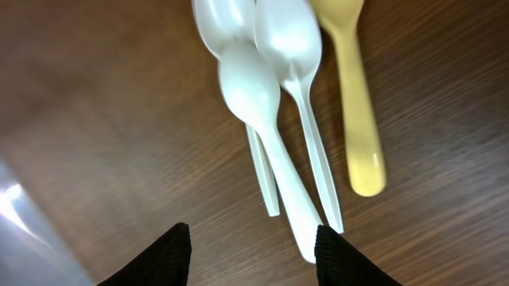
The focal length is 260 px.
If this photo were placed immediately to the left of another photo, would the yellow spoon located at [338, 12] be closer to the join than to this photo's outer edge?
yes
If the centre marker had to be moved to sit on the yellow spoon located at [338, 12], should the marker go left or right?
right
